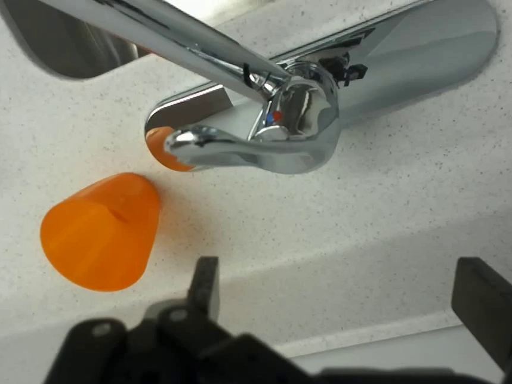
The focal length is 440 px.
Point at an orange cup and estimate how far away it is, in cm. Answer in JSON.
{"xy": [104, 235], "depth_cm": 36.1}
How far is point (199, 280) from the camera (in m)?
0.137
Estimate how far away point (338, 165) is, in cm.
34.0
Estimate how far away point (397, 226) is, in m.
0.360
